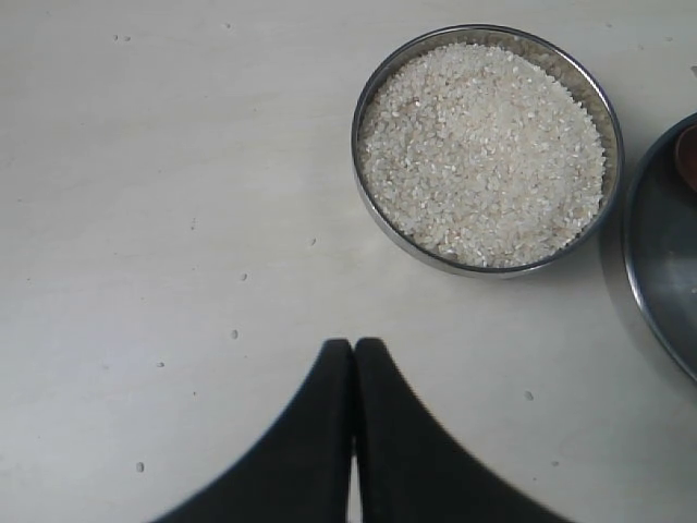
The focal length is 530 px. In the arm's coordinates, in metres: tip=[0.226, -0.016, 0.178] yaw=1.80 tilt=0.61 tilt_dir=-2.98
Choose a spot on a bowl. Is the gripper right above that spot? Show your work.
Bowl: pixel (538, 51)
Spot straight below the gripper: (332, 376)
Error right in the image ≈ 0.108 m
Error up in the image ≈ 0.173 m
Image right, in the arm's axes = (cos(yaw), sin(yaw)) = (cos(1.80), sin(1.80)) = (-0.227, 0.974)
Image up, in the arm's axes = (-sin(yaw), cos(yaw)) = (-0.974, -0.227)
Move = error right × image right + error up × image up = 0.108 × (-0.227, 0.974) + 0.173 × (-0.974, -0.227) = (-0.193, 0.066) m
Target = tip + move = (0.226, -0.016) + (-0.193, 0.066) = (0.033, 0.050) m
Distance to move = √((-0.193)² + 0.066²) = 0.204 m
Lined up (within 0.02 m)? 0.204 ≥ 0.02, so no
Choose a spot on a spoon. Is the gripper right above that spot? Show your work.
Spoon: pixel (686, 146)
Spot straight below the gripper: (332, 376)
Error right in the image ≈ 0.214 m
Error up in the image ≈ 0.138 m
Image right, in the arm's axes = (cos(yaw), sin(yaw)) = (cos(1.80), sin(1.80)) = (-0.227, 0.974)
Image up, in the arm's axes = (-sin(yaw), cos(yaw)) = (-0.974, -0.227)
Move = error right × image right + error up × image up = 0.214 × (-0.227, 0.974) + 0.138 × (-0.974, -0.227) = (-0.183, 0.177) m
Target = tip + move = (0.226, -0.016) + (-0.183, 0.177) = (0.043, 0.161) m
Distance to move = √((-0.183)² + 0.177²) = 0.255 m
Lined up (within 0.02 m)? 0.255 ≥ 0.02, so no
